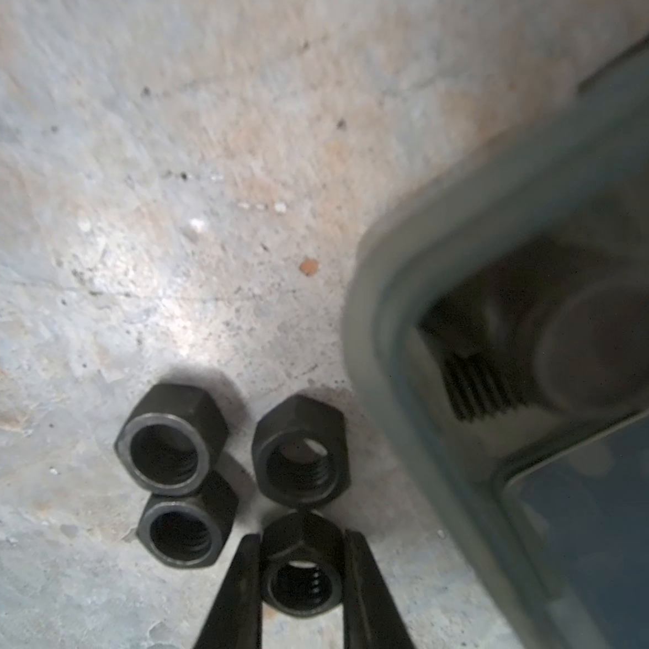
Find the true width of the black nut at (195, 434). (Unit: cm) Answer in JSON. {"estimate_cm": 2.0}
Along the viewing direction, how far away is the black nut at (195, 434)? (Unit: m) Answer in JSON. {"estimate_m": 0.078}
